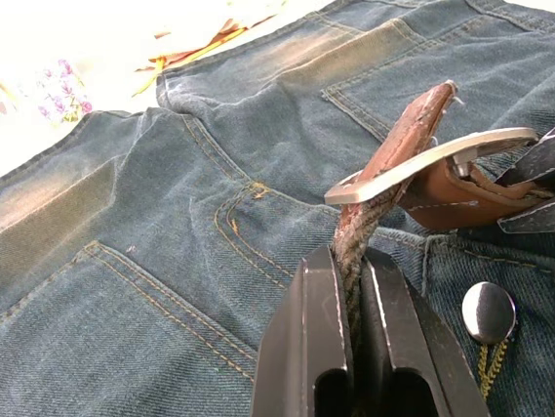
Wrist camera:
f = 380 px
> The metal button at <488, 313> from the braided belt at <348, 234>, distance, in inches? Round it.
2 inches
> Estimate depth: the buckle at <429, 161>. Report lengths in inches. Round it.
3 inches
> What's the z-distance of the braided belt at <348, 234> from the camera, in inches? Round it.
3 inches
